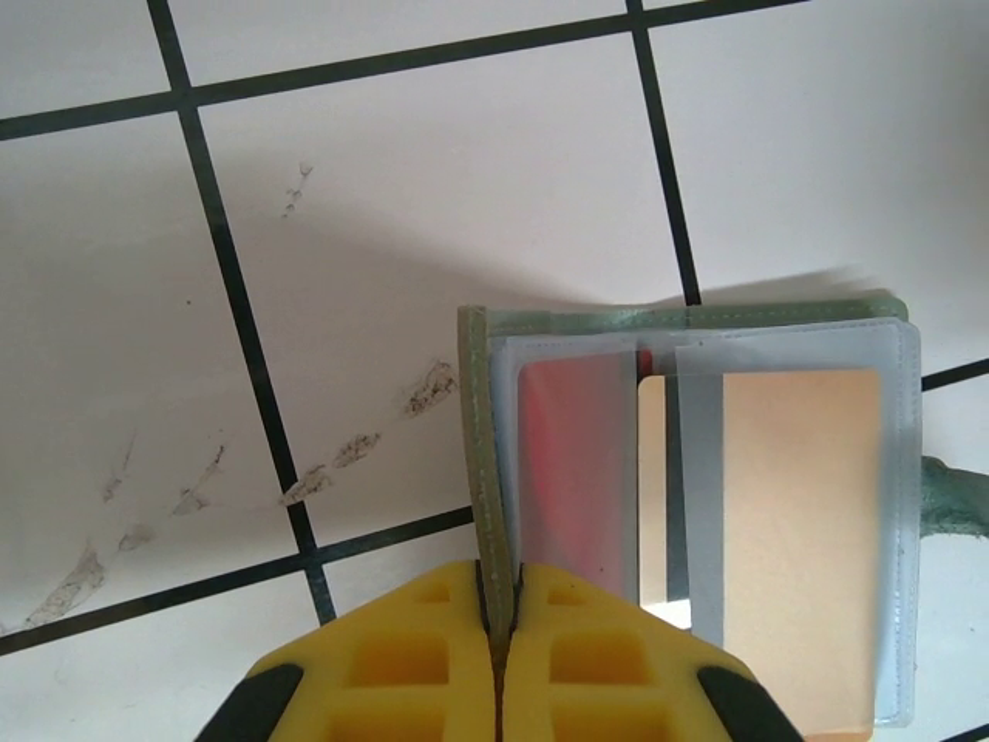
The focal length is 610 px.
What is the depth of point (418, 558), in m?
0.139
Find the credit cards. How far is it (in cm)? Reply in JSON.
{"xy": [575, 462], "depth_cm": 12.8}
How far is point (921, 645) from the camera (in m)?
0.162
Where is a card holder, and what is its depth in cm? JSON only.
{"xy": [680, 317], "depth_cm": 14.3}
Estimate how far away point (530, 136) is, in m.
0.135
